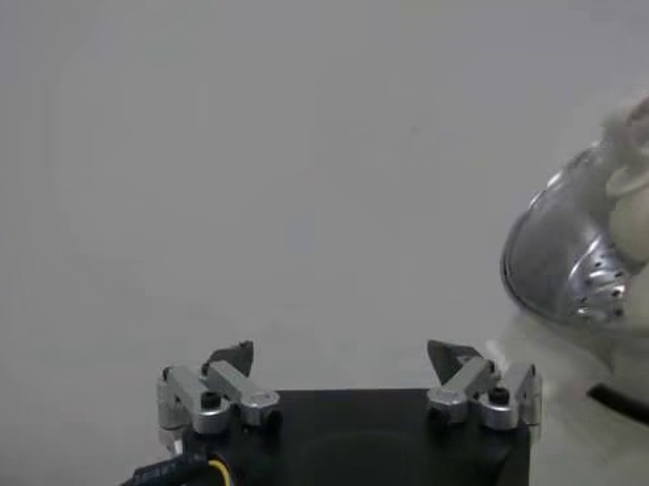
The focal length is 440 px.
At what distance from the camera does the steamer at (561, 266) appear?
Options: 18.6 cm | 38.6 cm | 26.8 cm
38.6 cm
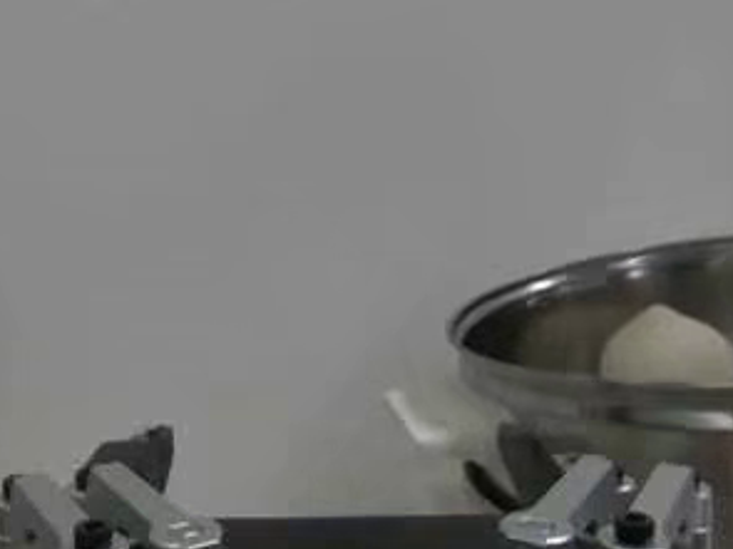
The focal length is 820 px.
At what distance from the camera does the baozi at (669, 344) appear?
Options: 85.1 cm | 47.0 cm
47.0 cm
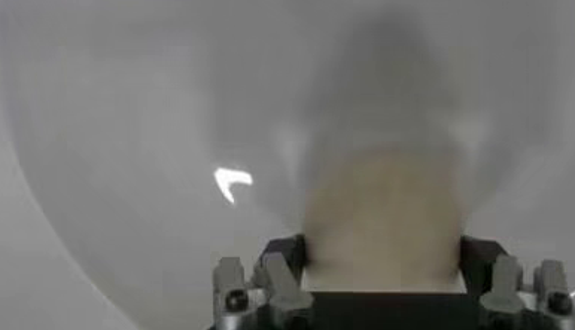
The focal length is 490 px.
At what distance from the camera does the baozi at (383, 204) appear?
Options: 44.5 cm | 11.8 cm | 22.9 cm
22.9 cm
